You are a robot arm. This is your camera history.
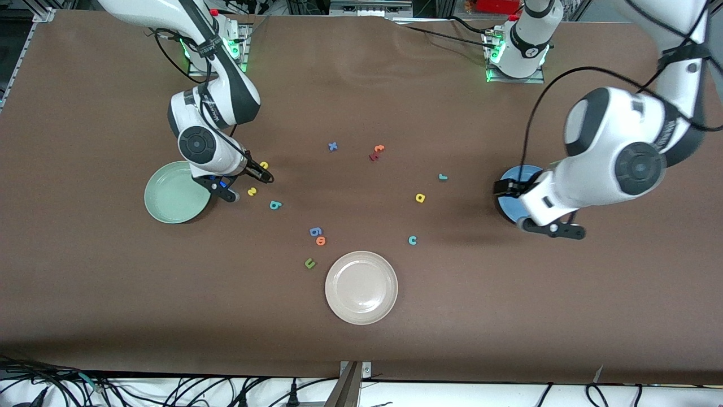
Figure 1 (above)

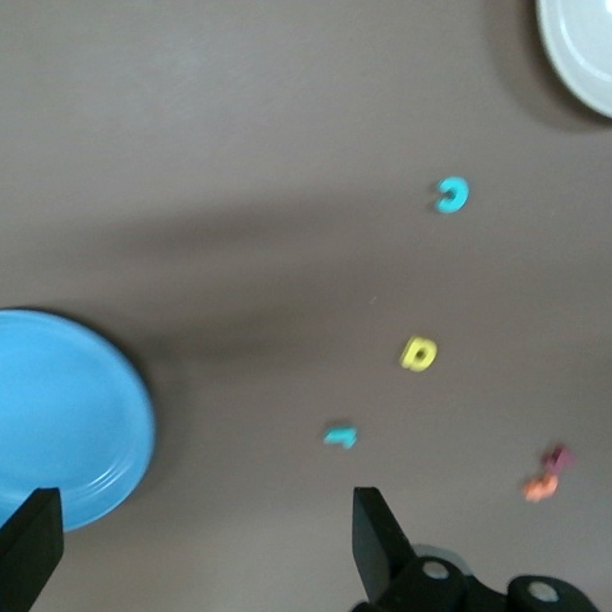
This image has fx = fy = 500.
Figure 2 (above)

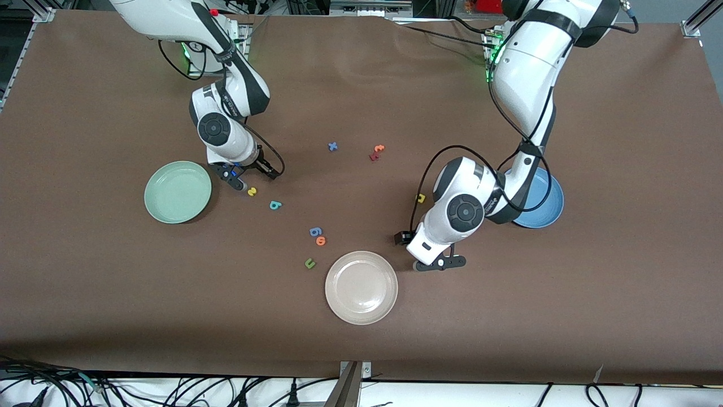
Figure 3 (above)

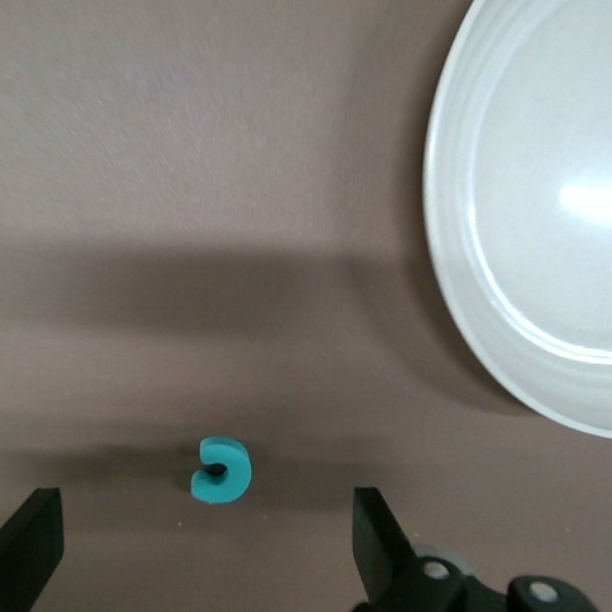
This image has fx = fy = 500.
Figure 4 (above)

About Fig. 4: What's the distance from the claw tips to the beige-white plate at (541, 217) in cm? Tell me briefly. Around 16.3 centimetres, I'd say.
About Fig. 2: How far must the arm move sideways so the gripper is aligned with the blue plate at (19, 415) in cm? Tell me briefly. Approximately 16.9 centimetres to the left.
